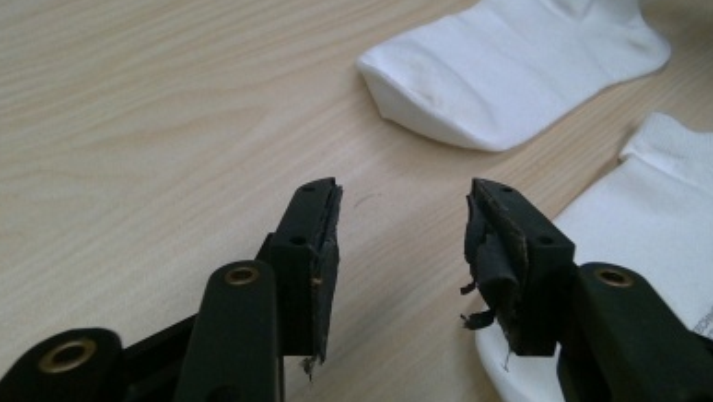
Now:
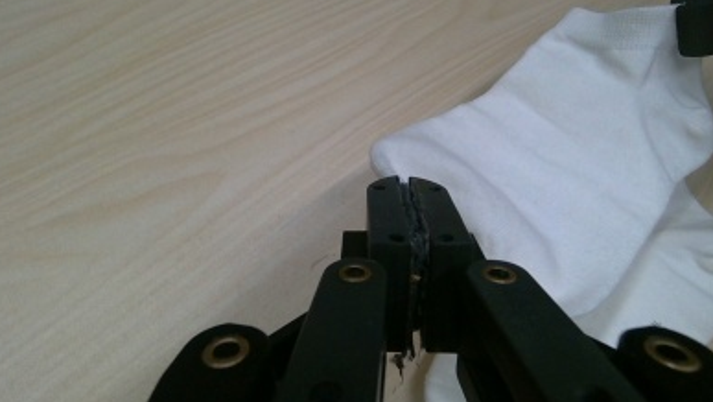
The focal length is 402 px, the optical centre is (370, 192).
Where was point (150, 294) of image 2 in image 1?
[189, 219]
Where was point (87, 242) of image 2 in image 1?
[129, 165]
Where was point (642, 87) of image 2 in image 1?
moved
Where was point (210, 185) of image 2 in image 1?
[254, 119]
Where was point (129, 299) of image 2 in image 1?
[169, 222]
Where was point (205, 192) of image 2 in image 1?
[248, 125]
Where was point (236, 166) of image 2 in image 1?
[280, 103]
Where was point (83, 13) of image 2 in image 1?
out of view
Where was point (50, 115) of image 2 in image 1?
[97, 44]
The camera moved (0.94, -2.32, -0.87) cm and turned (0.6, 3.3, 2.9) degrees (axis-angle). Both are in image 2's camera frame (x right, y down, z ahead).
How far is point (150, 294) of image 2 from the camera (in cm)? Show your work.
Same point in image 1: (189, 219)
Lens distortion: small
Corrected for the turn = (189, 219) rotated by (-0.6, -3.3, -2.9) degrees = (162, 234)
Parallax in y = 234 - 294 = -60 px
Pixels from centre = 234 - 192 = 42 px
Depth = (focal length * move down - pixels from centre * move ahead) / parallax = (402 * (-2.32) - 42 * (-0.87)) / (-60) = (-932.64 - (-36.54)) / (-60) = -896.1 / (-60) = 14.9 cm
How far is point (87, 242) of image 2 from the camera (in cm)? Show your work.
Same point in image 1: (129, 165)
Lens distortion: small
Corrected for the turn = (129, 165) rotated by (-0.6, -3.3, -2.9) degrees = (95, 182)
Parallax in y = 182 - 242 = -60 px
Pixels from centre = 182 - 192 = -10 px
Depth = (focal length * move down - pixels from centre * move ahead) / parallax = (402 * (-2.32) - (-10) * (-0.87)) / (-60) = (-932.64 - 8.7) / (-60) = -941.34 / (-60) = 15.7 cm
